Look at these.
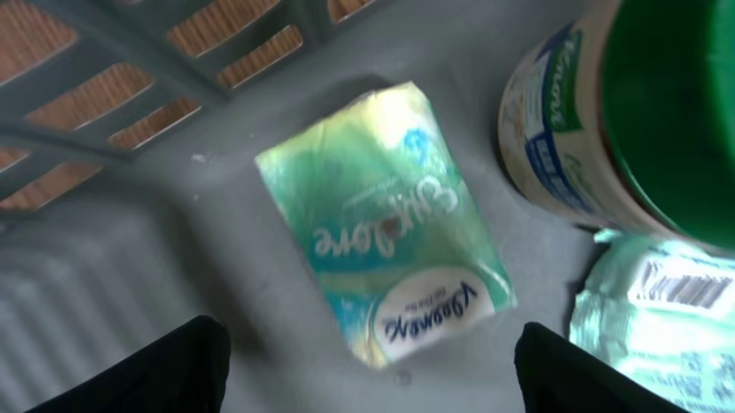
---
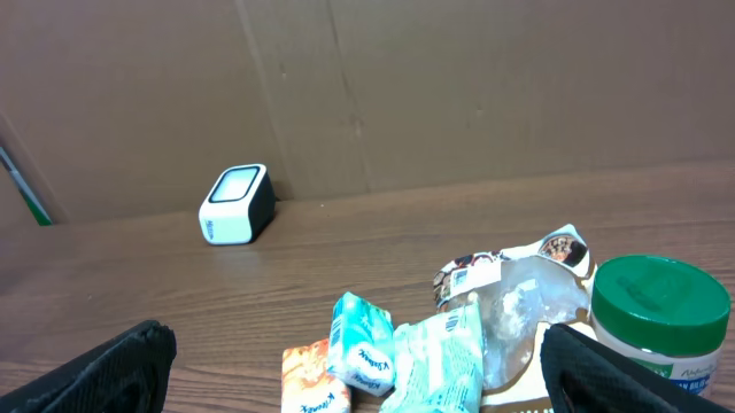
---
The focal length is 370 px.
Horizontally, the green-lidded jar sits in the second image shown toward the right.
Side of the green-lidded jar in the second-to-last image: right.
